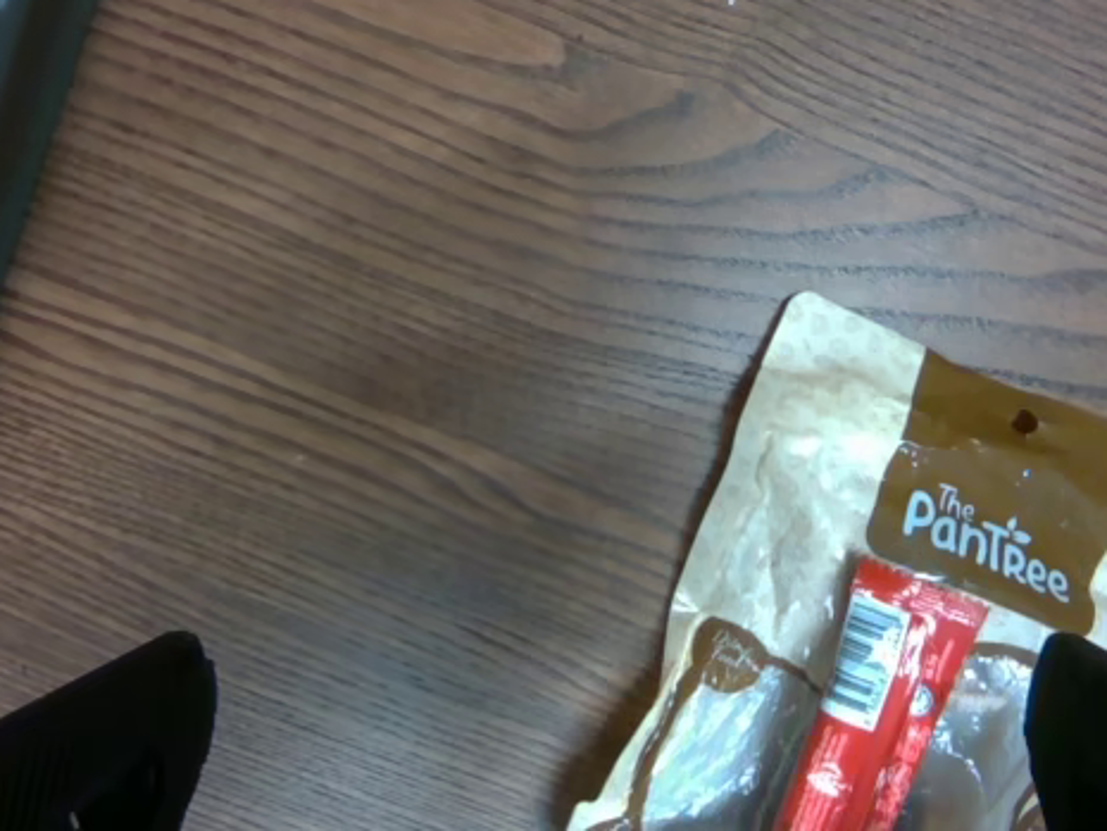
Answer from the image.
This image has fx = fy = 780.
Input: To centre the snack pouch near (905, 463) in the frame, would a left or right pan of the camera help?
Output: right
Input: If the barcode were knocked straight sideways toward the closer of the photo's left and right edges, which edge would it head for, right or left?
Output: right
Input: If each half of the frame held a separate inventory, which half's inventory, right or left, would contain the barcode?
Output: right
